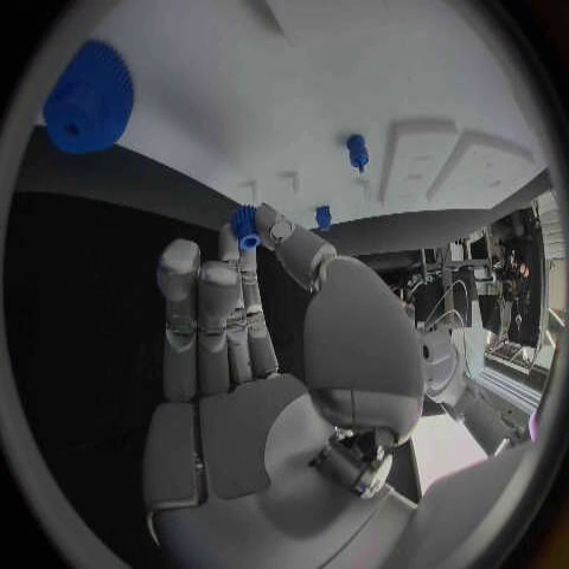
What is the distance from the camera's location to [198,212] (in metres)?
0.20

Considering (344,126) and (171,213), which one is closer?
(344,126)

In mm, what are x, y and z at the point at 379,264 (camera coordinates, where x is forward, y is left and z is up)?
(1300, -921, 135)

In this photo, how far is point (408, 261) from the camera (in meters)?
1.11

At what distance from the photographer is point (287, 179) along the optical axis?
14.3cm

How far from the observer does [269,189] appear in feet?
0.51

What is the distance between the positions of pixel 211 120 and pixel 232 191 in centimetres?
7.8

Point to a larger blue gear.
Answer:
(89,97)

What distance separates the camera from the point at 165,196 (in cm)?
14.3

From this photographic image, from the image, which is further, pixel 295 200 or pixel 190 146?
pixel 295 200

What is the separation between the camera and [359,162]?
9.4 cm

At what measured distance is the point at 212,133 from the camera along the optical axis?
0.273 feet

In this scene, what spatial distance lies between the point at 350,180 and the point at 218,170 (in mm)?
127

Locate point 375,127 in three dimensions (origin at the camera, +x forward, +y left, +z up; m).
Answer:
(0.079, -0.066, 0.087)

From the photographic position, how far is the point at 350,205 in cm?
19.6

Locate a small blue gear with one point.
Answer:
(247, 227)

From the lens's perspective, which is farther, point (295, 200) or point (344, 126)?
point (295, 200)

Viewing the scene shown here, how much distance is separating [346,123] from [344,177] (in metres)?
0.06

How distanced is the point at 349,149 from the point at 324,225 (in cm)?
10.4
